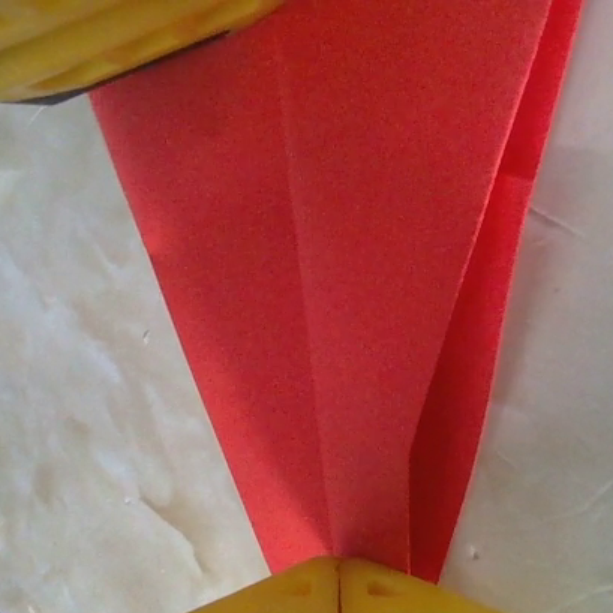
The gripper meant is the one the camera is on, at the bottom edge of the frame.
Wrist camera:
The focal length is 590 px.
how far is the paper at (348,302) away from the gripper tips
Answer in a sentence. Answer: The Euclidean distance from the gripper fingertips to the paper at (348,302) is 1.8in.
